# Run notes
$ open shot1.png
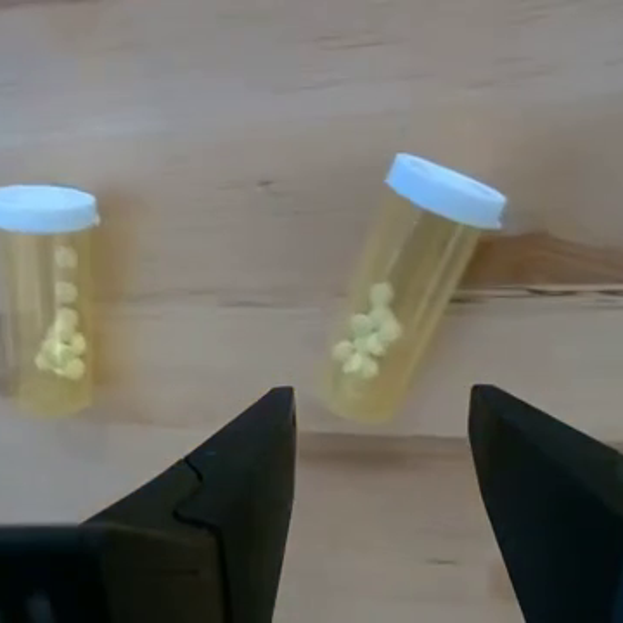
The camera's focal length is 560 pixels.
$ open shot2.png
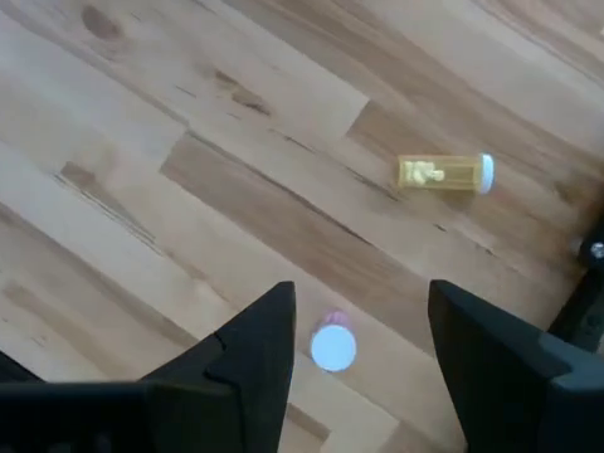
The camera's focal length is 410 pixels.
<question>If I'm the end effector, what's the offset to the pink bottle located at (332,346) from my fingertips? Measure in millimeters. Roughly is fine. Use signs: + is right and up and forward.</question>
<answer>[-9, -95, 106]</answer>
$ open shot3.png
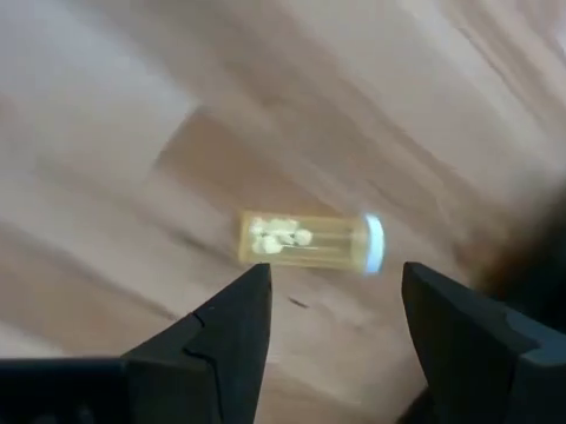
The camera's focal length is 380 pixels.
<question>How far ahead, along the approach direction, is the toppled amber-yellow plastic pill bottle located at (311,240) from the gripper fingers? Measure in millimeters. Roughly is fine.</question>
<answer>78</answer>
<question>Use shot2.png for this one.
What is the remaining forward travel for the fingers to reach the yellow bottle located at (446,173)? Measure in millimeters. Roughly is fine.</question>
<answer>198</answer>
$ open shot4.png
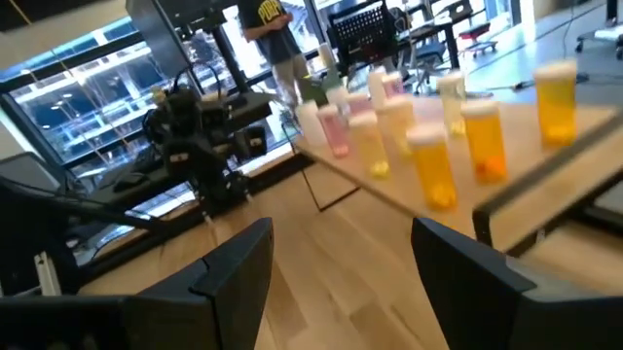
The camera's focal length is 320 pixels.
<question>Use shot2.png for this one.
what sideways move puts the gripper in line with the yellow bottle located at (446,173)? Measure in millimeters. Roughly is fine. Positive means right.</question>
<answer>74</answer>
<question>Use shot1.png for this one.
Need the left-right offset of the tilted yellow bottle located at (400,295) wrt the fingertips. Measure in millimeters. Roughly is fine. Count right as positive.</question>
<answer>6</answer>
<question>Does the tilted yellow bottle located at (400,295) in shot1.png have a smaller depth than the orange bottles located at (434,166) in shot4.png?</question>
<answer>Yes</answer>
